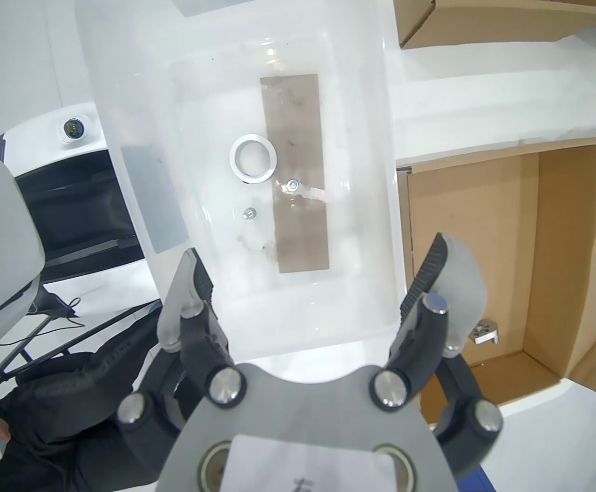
What's the z-distance of the flat brown rectangular strip at (294,117) from the camera? Tell me briefly.
=> Depth: 23.6 cm.
Who is nearer to the camera, the surface at (444,250) or the surface at (318,248)? Answer in a sentence.
=> The surface at (444,250) is in front.
What's the extra depth of the surface at (102,289) beyond the surface at (484,57)? Tell me briefly.
=> Around 40.0 cm deeper.
Next: the surface at (353,62) or the surface at (103,288), which is closer to the camera? Tell me briefly.
=> Going with the surface at (353,62).
